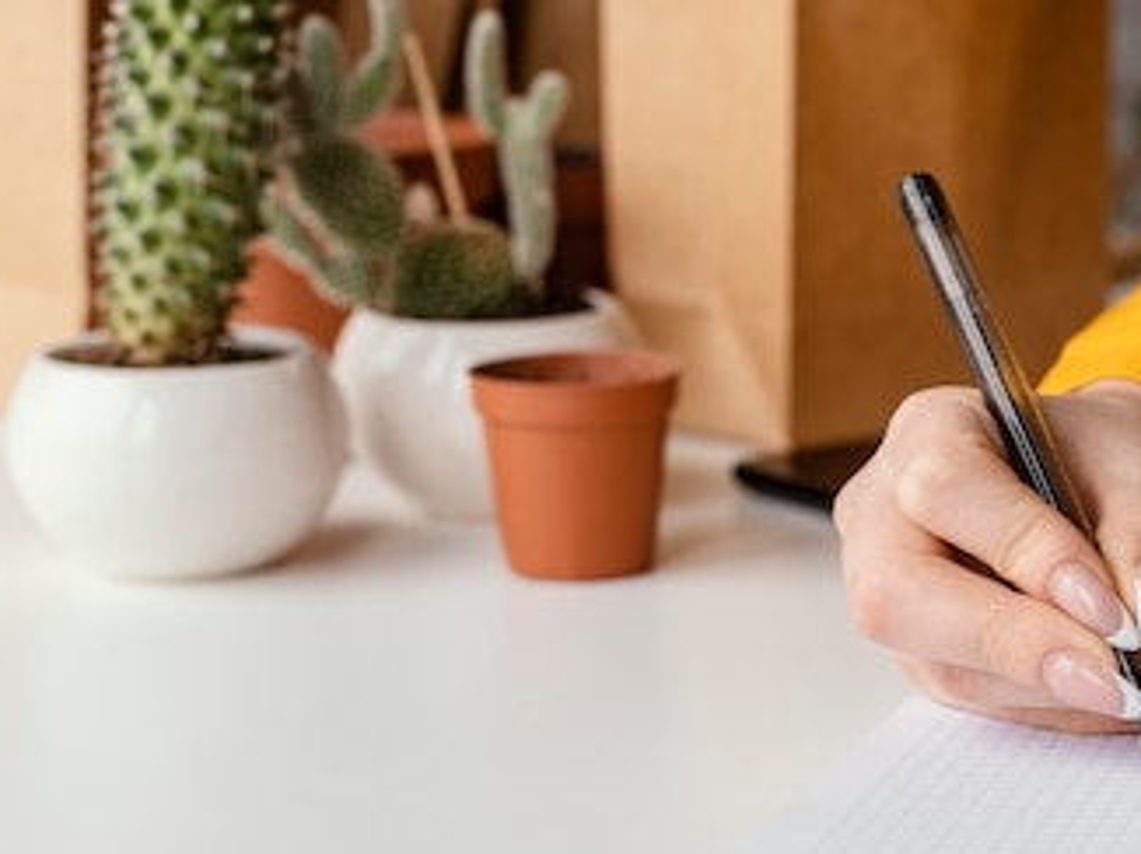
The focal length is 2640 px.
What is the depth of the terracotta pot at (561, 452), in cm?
100.6
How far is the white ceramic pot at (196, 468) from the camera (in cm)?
99.4
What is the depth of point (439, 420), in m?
1.090
